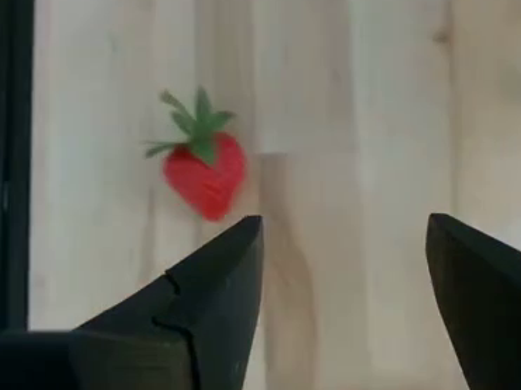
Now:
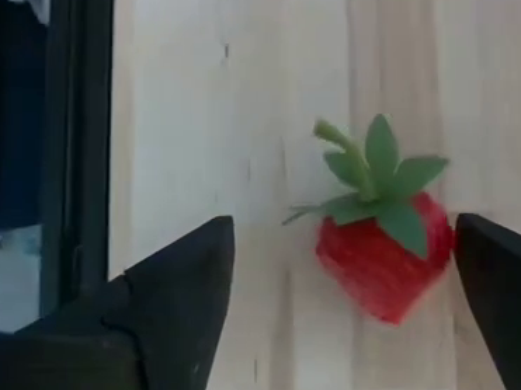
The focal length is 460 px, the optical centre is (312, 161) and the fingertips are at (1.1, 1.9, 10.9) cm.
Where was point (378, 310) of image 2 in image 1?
[205, 212]
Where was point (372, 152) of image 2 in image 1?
[198, 111]
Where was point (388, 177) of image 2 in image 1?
[202, 124]
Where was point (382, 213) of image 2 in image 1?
[200, 147]
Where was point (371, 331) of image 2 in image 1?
[203, 227]
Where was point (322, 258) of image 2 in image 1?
[168, 178]
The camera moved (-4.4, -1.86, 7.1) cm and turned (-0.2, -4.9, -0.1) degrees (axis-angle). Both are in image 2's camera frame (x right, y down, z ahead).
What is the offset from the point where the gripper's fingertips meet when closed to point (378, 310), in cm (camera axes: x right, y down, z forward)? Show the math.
Same point in image 1: (205, 212)
Lens distortion: small
With the camera's turn undone = (205, 212) rotated by (0.2, 4.9, 0.1) degrees = (246, 209)
Disparity in x = 246 - 378 = -132 px
Pixels from centre = 246 - 312 = -66 px
Depth = (focal length * move right - pixels from centre * move ahead) / disparity = (460 * (-4.4) - (-66) * 7.1) / (-132) = (-2024 - (-468.6)) / (-132) = -1555.4 / (-132) = 11.8 cm
Right of the camera = (x - centre x) * depth / focal length = (378 - 312) * 11.8 / 460 = 1.7 cm
Down from the camera = (y - centre y) * depth / focal length = (310 - 161) * 11.8 / 460 = 3.8 cm
From the fingertips = (right, down, depth) - fingertips = (1.7, 3.8, 11.8) - (1.1, 1.9, 10.9) = (0.6, 1.9, 0.9) cm
Between the fingers? no
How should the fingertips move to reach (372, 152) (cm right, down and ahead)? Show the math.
Same point in image 1: (198, 111)
Lens distortion: small
With the camera's turn undone = (198, 111) rotated by (0.2, 4.9, 0.1) degrees = (239, 110)
Disparity in x = 239 - 372 = -133 px
Pixels from centre = 239 - 312 = -73 px
Depth = (focal length * move right - pixels from centre * move ahead) / disparity = (460 * (-4.4) - (-73) * 7.1) / (-133) = (-2024 - (-518.3)) / (-133) = -1505.7 / (-133) = 11.3 cm
Right of the camera = (x - centre x) * depth / focal length = (372 - 312) * 11.3 / 460 = 1.5 cm
Down from the camera = (y - centre y) * depth / focal length = (152 - 161) * 11.3 / 460 = -0.2 cm
From the fingertips = (right, down, depth) - fingertips = (1.5, -0.2, 11.3) - (1.1, 1.9, 10.9) = (0.4, -2.1, 0.4) cm
Between the fingers? no
